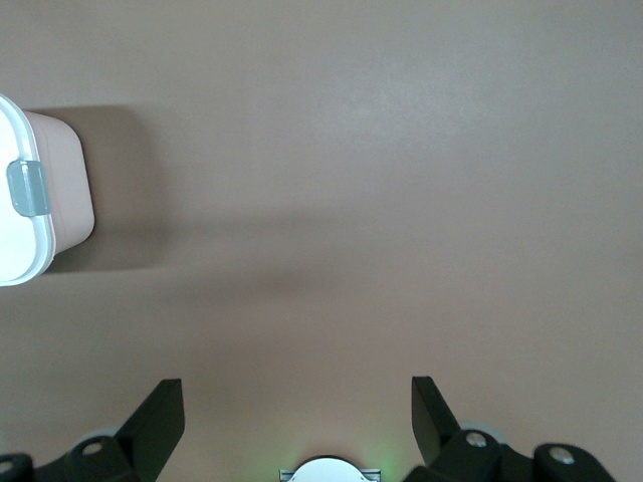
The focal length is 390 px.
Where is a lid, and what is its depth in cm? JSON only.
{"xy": [27, 241], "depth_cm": 47.1}
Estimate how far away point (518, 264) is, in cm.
61.1
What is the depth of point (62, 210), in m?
0.516
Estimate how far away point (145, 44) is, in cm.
55.7
